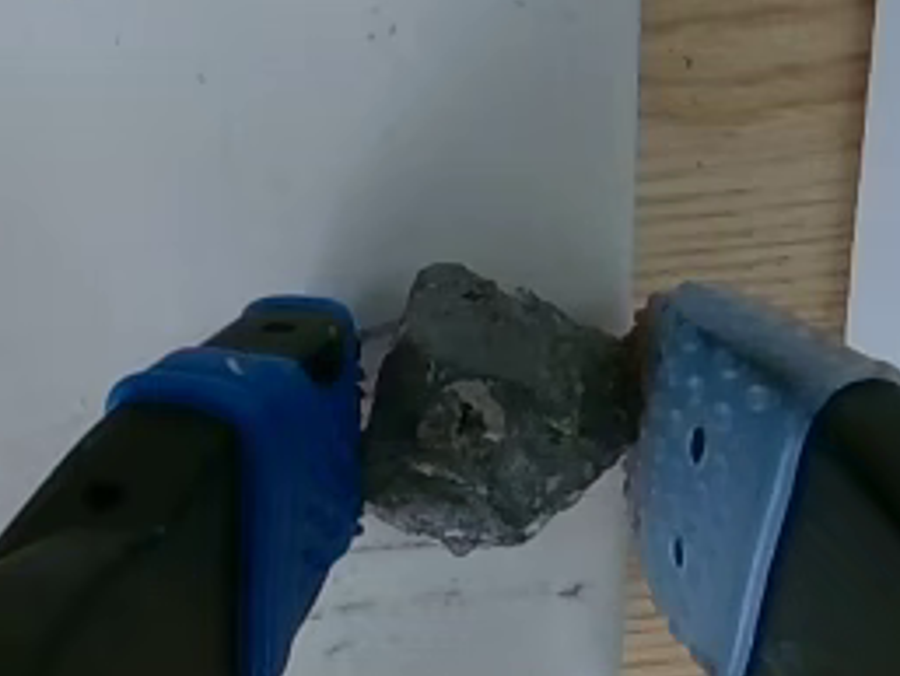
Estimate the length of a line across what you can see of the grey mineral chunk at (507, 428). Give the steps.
Physical size ≈ 2.4 cm
Edges: (377, 377), (608, 469)
Apparent size = sqrt((608 - 377)^2 + (469 - 377)^2) = 249 px
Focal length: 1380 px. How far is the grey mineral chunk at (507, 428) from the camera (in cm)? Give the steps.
Distance from the camera = focal length * physical size / apparent size = 1380 * 2.4 / 249 = 13.3 cm
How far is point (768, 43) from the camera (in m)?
0.123
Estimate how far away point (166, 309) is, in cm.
11.6
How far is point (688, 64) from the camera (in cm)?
12.3
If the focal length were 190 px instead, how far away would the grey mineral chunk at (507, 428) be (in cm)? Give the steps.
Distance from the camera = focal length * physical size / apparent size = 190 * 2.4 / 249 = 1.8 cm
